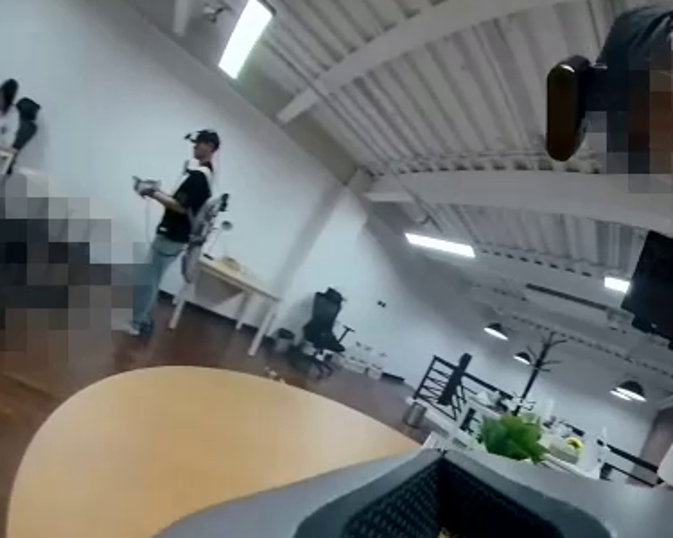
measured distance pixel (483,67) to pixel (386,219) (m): 3.2
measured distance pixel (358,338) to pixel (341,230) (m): 2.0
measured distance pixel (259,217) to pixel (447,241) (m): 2.6
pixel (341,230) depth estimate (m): 4.4
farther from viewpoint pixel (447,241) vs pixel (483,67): pixel (447,241)
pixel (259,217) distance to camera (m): 4.0
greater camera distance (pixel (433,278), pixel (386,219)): pixel (433,278)
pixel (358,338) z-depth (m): 5.0
